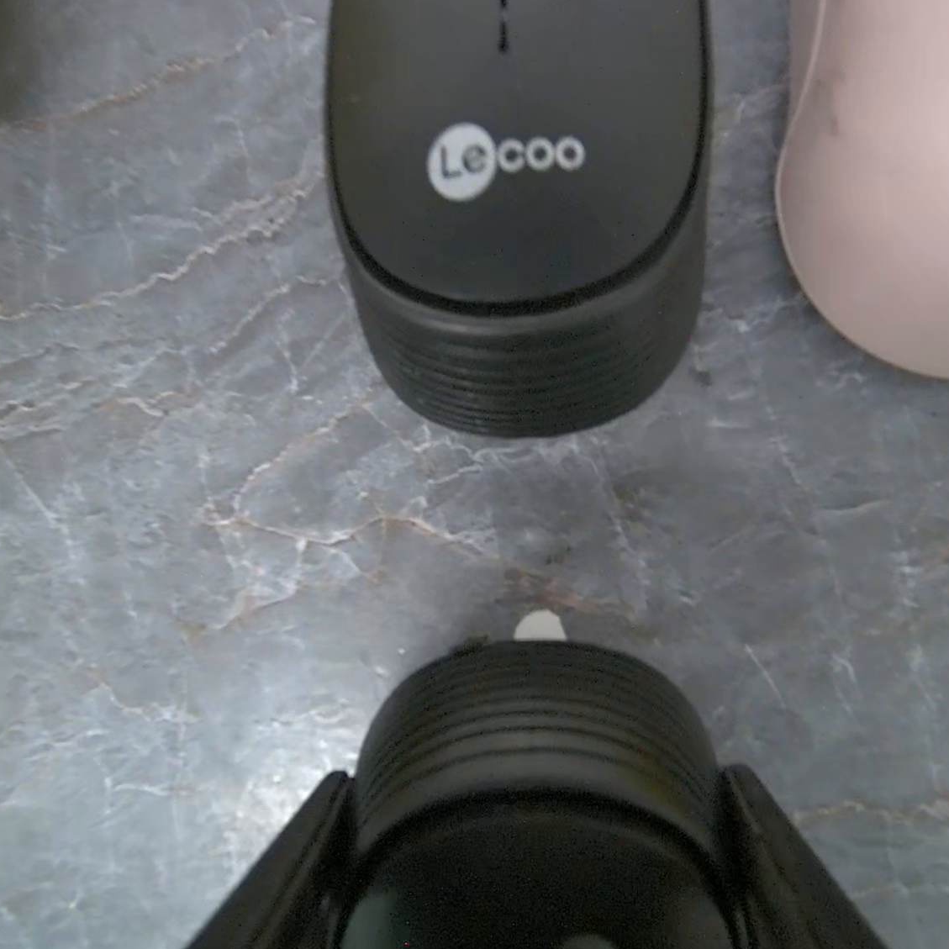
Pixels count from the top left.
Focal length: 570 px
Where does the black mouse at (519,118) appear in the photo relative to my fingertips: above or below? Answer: Above.
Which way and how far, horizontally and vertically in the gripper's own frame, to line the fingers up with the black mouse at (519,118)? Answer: 0.2 cm to the left, 9.5 cm up.
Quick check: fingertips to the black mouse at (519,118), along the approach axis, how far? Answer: About 2.2 cm.
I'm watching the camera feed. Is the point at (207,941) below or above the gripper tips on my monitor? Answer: Below.
